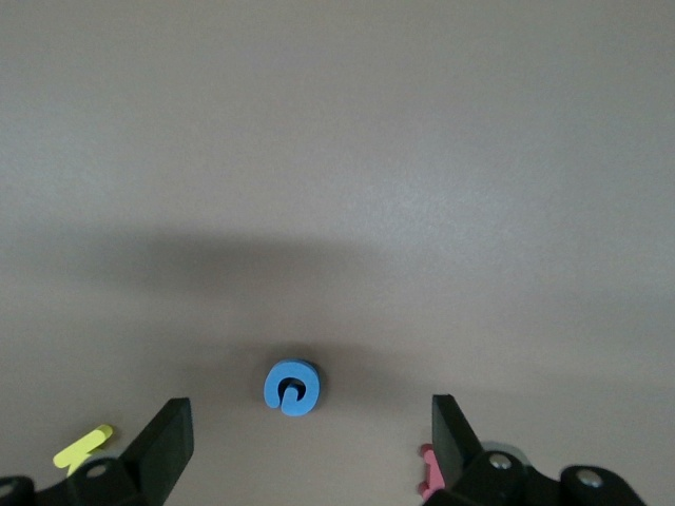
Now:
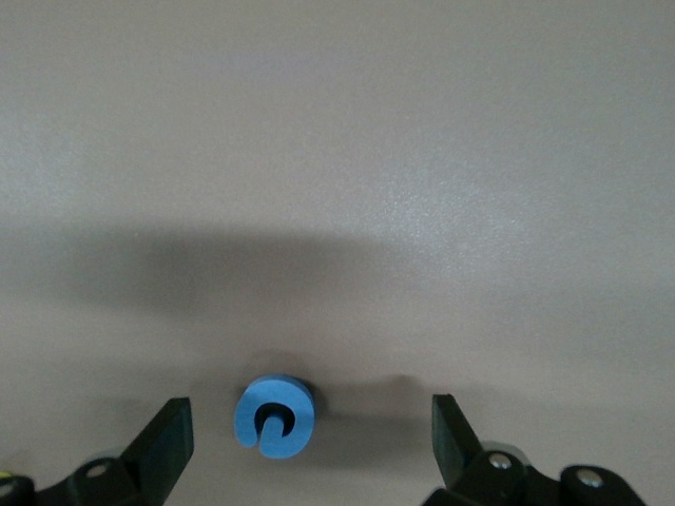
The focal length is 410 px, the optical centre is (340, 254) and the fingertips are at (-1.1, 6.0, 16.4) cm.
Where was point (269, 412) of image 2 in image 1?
[288, 384]
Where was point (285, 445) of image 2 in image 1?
[299, 406]
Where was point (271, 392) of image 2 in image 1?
[289, 369]
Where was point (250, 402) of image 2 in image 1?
[275, 376]
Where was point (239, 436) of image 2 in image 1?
[267, 400]
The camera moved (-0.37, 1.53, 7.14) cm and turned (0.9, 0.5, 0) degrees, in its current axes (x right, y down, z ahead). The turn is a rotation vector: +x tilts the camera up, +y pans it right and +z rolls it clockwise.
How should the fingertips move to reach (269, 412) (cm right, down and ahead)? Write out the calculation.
Match in image 1: (288, 384)
Lens distortion: small
With the camera's turn undone = (288, 384) rotated by (-0.9, -0.5, 0) degrees = (284, 391)
Parallax in y = 391 - 412 = -21 px
Pixels from centre = 391 - 254 = 137 px
Depth = (focal length × move down - pixels from centre × move ahead) / parallax = (410 × 1.53 - 137 × 7.14) / (-21) = (627.3 - 978.18) / (-21) = -350.88 / (-21) = 16.7 cm
Right of the camera = (x - centre x) × depth / focal length = (269 - 340) × 16.7 / 410 = -2.9 cm
Down from the camera = (y - centre y) × depth / focal length = (412 - 254) × 16.7 / 410 = 6.4 cm
From the fingertips = (right, down, depth) - fingertips = (-2.9, 6.4, 16.7) - (-1.1, 6.0, 16.4) = (-1.8, 0.4, 0.3) cm
If I closed now, would that point be between the fingertips? yes
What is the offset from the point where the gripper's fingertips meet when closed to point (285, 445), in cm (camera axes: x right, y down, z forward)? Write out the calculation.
Match in image 1: (299, 406)
Lens distortion: small
With the camera's turn undone = (299, 406) rotated by (-0.9, -0.5, 0) degrees = (295, 414)
Parallax in y = 414 - 445 = -31 px
Pixels from centre = 414 - 254 = 160 px
Depth = (focal length × move down - pixels from centre × move ahead) / parallax = (410 × 1.53 - 160 × 7.14) / (-31) = (627.3 - 1142.4) / (-31) = -515.1 / (-31) = 16.6 cm
Right of the camera = (x - centre x) × depth / focal length = (285 - 340) × 16.6 / 410 = -2.2 cm
Down from the camera = (y - centre y) × depth / focal length = (445 - 254) × 16.6 / 410 = 7.7 cm
From the fingertips = (right, down, depth) - fingertips = (-2.2, 7.7, 16.6) - (-1.1, 6.0, 16.4) = (-1.1, 1.7, 0.2) cm
If I closed now, would that point be between the fingertips? maybe
